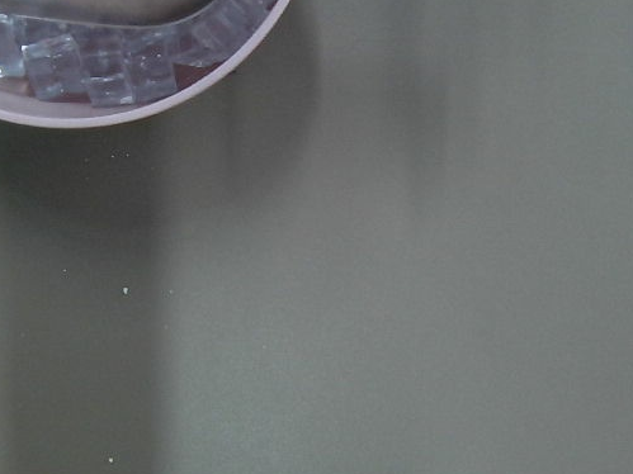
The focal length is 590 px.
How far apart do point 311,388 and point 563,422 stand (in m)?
0.149

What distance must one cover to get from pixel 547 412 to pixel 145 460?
23.4 cm

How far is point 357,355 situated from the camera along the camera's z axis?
0.335 meters

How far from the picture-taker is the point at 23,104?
0.246 m

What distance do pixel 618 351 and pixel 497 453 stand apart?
91 mm

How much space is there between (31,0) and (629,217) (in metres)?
0.322

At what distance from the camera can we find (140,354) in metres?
0.328

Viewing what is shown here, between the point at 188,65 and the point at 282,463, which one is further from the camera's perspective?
the point at 282,463

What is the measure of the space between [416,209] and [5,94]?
21.2 cm

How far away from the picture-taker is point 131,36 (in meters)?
0.262

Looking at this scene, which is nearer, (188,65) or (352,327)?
(188,65)

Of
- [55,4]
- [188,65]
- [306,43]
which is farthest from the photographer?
[306,43]

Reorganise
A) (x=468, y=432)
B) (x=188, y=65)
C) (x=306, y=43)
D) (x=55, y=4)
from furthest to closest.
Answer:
(x=468, y=432), (x=306, y=43), (x=188, y=65), (x=55, y=4)

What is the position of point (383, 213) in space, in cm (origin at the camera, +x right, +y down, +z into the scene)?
(3.7, -1.3, 32.9)

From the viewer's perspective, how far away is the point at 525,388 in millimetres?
342

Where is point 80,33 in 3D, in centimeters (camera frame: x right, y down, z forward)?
(-10.7, -9.2, 26.3)

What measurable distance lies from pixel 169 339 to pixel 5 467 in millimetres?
121

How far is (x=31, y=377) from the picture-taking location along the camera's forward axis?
325 mm

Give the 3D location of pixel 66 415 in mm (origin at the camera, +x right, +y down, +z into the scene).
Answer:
(-143, 102, 328)

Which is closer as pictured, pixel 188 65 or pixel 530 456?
pixel 188 65

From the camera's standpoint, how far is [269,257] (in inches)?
12.88

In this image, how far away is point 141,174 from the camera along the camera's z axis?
31.9 centimetres

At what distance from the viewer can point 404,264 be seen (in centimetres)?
33.2
